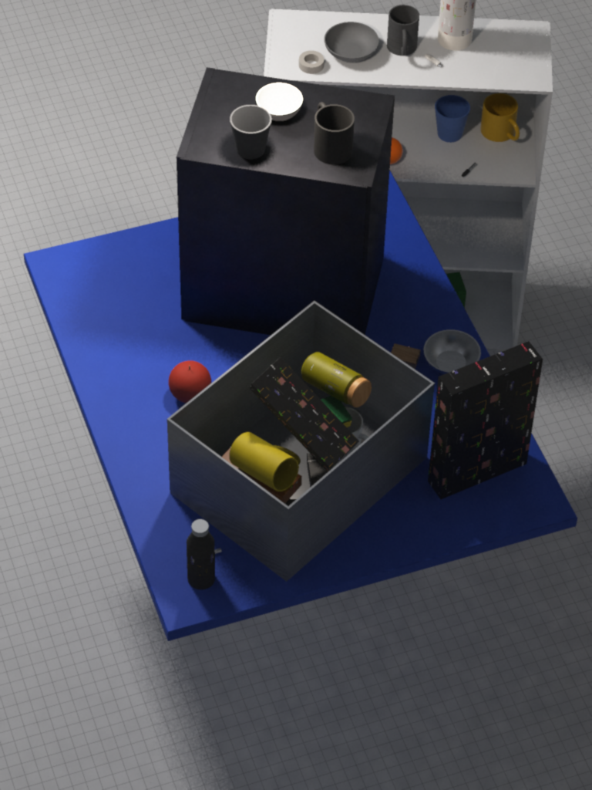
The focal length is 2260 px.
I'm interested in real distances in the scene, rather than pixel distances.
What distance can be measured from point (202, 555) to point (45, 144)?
221.4cm

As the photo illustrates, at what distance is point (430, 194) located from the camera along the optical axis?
5.466 meters

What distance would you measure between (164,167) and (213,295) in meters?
1.525

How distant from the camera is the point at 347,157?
4207mm

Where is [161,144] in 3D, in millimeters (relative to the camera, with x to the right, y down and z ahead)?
(-357, -664, 5994)

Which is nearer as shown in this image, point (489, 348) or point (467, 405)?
point (467, 405)

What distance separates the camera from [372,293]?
4559 mm

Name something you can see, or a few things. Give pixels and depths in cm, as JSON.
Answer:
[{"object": "mug", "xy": [265, 461], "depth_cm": 408.6}, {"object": "bottle", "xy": [200, 556], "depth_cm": 405.2}]

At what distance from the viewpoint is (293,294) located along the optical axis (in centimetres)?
442.9

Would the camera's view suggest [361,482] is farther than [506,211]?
No

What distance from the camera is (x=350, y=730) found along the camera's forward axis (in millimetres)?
4842

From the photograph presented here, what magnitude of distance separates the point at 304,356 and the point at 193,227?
0.332m

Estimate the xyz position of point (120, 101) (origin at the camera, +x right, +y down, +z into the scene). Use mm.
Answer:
(-474, -793, 6099)

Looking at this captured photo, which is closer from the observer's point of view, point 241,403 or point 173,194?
point 241,403

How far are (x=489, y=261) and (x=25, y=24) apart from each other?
170.5cm

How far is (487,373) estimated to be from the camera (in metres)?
4.073

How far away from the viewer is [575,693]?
491.1 centimetres

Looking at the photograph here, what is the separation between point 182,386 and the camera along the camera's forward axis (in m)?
4.362
